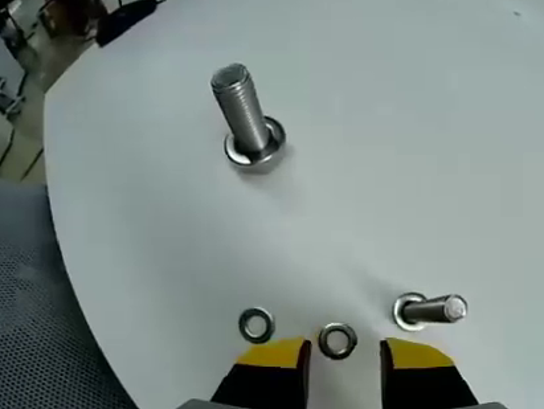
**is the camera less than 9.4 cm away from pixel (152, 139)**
no

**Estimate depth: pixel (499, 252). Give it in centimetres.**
That's 11.9 cm.

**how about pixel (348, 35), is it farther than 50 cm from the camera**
no

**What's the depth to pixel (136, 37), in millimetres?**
Looks like 307 mm.

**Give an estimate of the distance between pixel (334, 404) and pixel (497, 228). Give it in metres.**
0.137 m or so.

